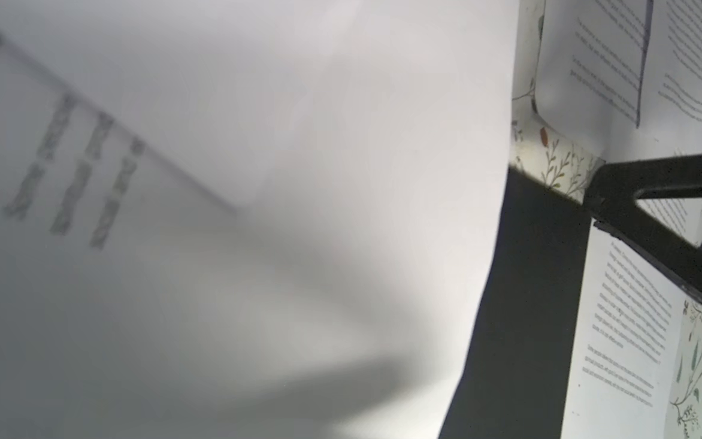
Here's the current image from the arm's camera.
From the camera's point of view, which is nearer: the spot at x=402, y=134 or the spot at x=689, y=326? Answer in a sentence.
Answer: That's the spot at x=402, y=134.
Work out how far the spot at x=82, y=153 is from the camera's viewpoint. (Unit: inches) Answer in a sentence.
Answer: It's 3.0 inches away.
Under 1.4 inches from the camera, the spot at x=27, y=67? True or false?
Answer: false
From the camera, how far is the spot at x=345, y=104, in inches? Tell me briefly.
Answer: 4.1 inches from the camera.
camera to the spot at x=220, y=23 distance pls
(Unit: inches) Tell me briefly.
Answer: 3.4 inches from the camera.
